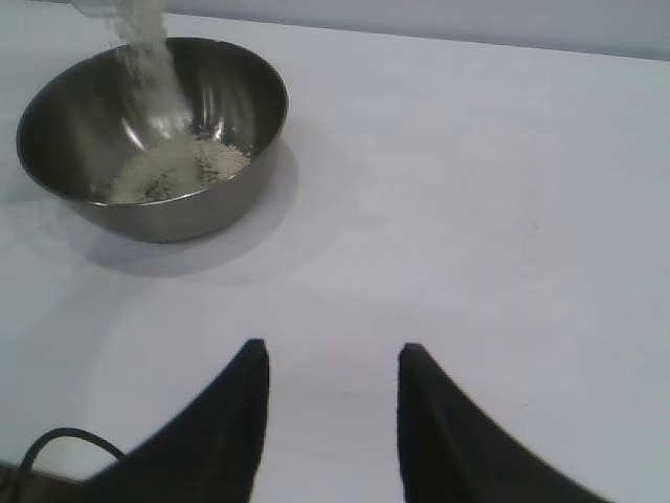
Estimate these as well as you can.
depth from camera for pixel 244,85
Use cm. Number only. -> 49.0
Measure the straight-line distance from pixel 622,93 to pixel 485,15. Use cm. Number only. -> 19.3
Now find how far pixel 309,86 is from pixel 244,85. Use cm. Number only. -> 10.7
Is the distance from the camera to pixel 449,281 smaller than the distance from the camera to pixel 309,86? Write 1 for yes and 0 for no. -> 1
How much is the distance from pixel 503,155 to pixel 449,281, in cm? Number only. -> 15.6
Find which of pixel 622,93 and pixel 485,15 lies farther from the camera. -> pixel 485,15
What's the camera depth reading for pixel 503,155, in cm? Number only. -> 49.3
